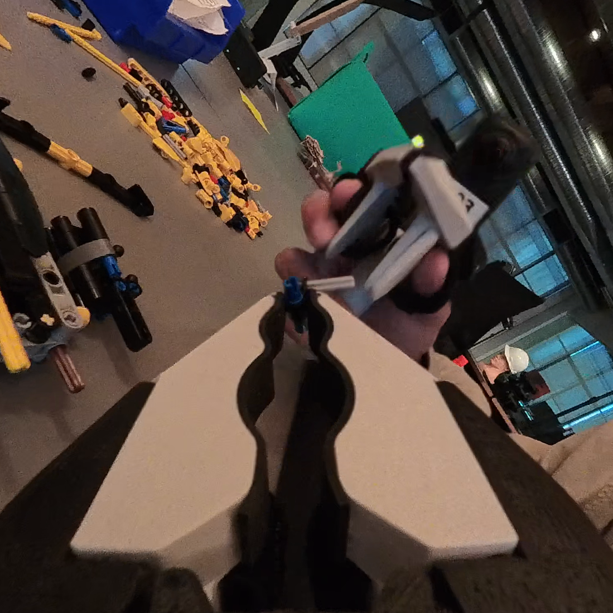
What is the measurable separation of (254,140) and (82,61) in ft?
1.33

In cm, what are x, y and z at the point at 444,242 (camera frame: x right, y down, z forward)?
(6.6, -2.9, 21.8)

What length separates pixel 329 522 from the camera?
22.3 centimetres

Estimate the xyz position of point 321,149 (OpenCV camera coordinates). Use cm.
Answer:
(4.5, -46.3, 138.4)

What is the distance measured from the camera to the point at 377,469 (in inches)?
2.92

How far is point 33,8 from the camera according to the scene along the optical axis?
32.3 cm

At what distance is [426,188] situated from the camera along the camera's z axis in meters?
0.18

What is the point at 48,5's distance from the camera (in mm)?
347

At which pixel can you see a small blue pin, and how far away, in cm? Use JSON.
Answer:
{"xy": [293, 289], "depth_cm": 13.7}

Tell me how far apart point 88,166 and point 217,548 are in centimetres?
24.2

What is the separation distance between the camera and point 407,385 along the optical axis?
0.09 m

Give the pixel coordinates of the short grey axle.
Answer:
(330, 283)

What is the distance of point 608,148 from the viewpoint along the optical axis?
4.77 meters

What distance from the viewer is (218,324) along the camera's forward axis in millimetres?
290

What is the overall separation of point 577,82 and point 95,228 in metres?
5.68
